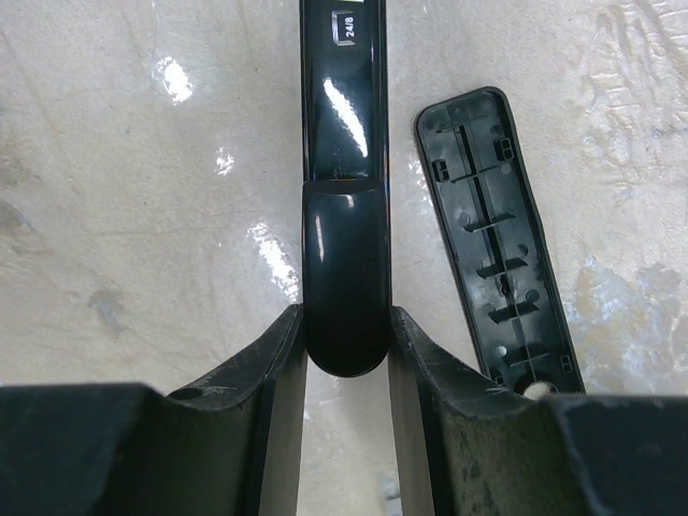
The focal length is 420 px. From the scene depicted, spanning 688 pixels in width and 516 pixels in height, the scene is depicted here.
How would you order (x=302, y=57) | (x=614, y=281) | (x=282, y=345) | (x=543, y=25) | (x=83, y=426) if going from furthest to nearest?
1. (x=614, y=281)
2. (x=543, y=25)
3. (x=302, y=57)
4. (x=282, y=345)
5. (x=83, y=426)

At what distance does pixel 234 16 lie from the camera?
162mm

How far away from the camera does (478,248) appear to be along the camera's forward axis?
0.586ft

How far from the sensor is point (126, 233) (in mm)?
181

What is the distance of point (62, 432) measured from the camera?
3.2cm

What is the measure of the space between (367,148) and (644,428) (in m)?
0.116

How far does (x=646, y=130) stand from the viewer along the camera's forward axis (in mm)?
170

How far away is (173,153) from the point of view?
173 mm

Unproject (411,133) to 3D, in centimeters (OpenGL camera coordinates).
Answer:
(2.4, 5.3, -17.1)

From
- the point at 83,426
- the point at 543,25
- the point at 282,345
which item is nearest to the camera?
the point at 83,426

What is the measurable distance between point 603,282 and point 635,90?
7.9 cm

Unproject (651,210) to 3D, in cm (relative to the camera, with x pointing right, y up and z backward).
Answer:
(12.7, 2.3, -17.7)

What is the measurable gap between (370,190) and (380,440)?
9.2 centimetres

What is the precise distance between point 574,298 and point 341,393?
0.113m

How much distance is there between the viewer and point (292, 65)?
166mm

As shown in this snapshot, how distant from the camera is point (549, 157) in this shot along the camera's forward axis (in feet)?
0.565

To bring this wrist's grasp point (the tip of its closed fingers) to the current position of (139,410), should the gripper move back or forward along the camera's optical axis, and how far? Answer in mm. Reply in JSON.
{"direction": "back", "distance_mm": 116}

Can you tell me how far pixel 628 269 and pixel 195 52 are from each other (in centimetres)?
20.2

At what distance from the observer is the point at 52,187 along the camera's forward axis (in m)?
0.177

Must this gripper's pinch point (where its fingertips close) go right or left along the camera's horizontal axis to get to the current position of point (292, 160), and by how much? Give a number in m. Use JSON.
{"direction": "left", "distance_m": 0.023}

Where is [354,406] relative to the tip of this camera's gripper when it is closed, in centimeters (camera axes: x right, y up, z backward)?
(0.2, -4.8, -4.6)

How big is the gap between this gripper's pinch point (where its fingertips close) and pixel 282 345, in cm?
4.9

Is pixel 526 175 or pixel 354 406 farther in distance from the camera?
pixel 354 406

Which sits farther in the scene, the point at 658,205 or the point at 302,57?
the point at 658,205

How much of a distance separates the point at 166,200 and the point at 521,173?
14.8cm

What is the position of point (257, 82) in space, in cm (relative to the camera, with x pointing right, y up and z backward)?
(-3.8, 7.2, -16.7)

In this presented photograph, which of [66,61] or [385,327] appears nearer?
[385,327]
